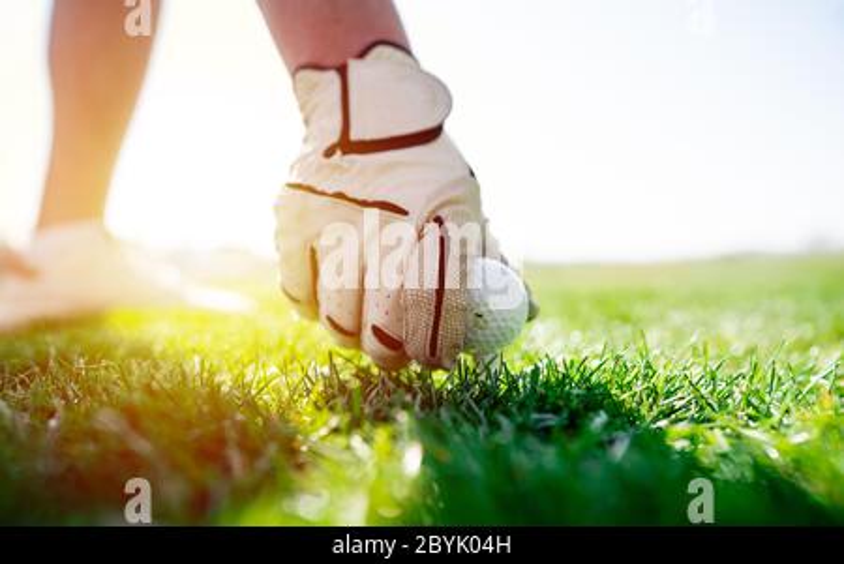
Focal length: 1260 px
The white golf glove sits 586 mm from the camera.
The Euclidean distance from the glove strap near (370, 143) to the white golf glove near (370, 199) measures 27 mm.
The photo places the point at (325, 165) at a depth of 598 mm.
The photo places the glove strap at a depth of 588 mm.
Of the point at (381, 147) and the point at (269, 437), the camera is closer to the point at (269, 437).
